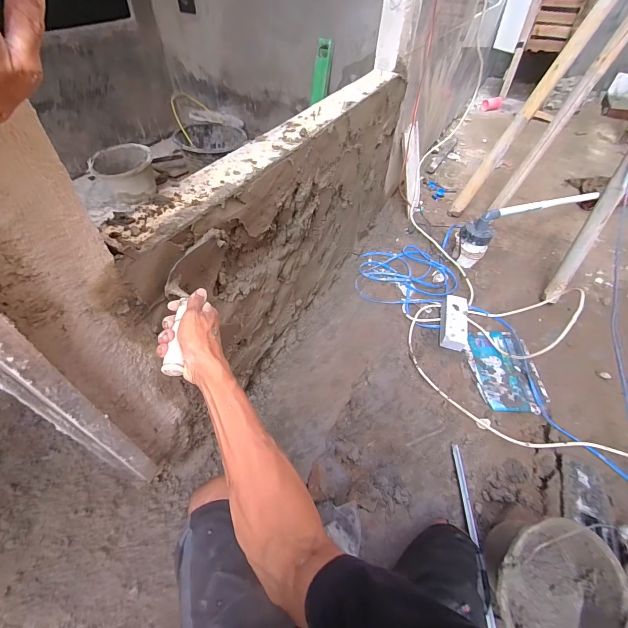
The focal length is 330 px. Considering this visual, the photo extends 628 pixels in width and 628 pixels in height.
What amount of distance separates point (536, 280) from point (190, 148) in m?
1.524

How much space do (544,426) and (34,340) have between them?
1225 mm

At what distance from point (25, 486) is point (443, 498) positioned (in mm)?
935

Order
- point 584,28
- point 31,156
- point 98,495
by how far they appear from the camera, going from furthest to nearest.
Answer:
point 584,28 → point 98,495 → point 31,156

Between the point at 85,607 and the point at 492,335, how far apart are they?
1323 mm

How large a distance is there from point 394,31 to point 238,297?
103.2 centimetres

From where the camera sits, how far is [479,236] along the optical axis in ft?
4.489

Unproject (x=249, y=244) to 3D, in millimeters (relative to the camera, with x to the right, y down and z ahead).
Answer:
(-143, -153, 727)

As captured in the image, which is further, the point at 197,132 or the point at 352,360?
the point at 197,132

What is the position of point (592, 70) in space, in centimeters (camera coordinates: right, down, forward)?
(105.7, -92.2, 126.3)

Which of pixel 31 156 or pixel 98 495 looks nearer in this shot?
pixel 31 156

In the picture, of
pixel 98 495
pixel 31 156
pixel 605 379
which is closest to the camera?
pixel 31 156

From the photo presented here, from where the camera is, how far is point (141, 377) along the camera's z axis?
1.748 feet

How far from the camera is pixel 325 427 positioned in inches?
37.34

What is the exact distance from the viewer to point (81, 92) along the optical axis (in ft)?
4.561

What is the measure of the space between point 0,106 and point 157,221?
0.856 feet

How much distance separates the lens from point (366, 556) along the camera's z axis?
2.551ft

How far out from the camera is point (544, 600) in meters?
0.665

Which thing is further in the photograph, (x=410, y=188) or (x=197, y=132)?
(x=410, y=188)

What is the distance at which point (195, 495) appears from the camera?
598 millimetres

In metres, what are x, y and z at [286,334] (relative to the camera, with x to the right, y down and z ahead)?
(-0.092, 0.068, 1.078)

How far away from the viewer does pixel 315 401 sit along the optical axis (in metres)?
0.982

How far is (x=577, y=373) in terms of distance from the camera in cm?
117.5
